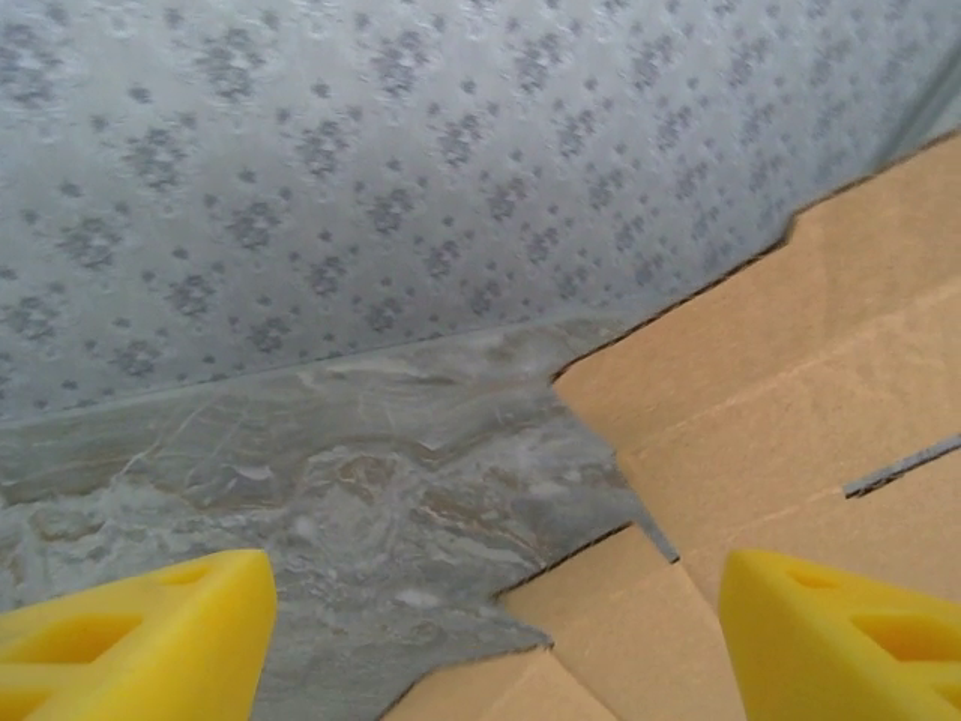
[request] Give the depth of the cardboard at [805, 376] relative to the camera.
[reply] 0.142 metres
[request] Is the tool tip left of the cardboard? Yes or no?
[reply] Yes
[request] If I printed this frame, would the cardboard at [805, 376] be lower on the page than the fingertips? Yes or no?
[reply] No
